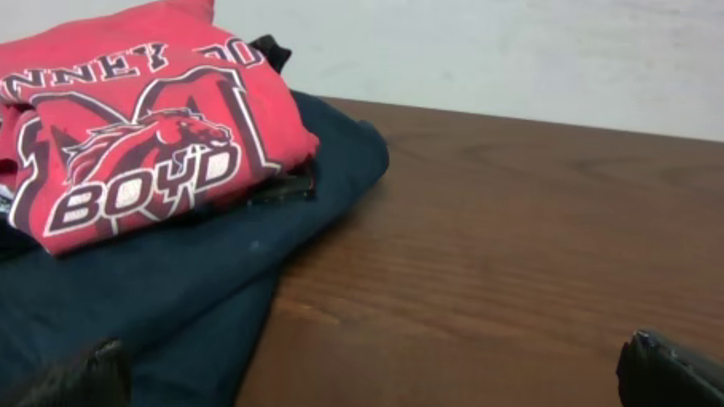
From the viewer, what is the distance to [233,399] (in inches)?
10.65

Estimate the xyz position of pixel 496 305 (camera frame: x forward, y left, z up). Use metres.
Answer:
(0.345, -0.090, -0.067)

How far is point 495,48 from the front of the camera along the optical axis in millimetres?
562

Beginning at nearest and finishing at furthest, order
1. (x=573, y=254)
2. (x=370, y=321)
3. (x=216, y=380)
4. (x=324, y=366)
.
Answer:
(x=216, y=380)
(x=324, y=366)
(x=370, y=321)
(x=573, y=254)

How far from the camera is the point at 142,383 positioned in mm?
261

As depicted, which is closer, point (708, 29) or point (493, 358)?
point (493, 358)

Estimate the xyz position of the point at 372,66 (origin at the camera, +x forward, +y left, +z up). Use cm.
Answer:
(59.2, -1.2, 15.9)

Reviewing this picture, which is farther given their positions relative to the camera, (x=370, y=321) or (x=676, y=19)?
(x=676, y=19)

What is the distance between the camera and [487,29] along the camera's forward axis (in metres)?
0.553

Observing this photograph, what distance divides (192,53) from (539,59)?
0.397 meters

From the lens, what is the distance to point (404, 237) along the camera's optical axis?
0.399 m

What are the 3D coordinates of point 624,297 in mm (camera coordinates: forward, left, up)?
(359, -183, -66)

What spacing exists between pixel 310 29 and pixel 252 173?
0.344 m

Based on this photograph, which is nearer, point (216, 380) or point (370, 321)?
point (216, 380)

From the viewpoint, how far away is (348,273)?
36.0 cm

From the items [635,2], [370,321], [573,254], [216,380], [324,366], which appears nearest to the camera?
[216,380]

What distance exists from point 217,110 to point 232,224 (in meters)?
0.065

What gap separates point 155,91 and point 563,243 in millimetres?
312

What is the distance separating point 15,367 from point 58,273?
4.6cm

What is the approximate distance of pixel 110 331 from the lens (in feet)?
0.809

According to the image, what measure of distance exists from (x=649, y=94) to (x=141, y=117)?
531 millimetres

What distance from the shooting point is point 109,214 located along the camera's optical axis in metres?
0.257

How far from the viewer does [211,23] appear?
0.350 metres
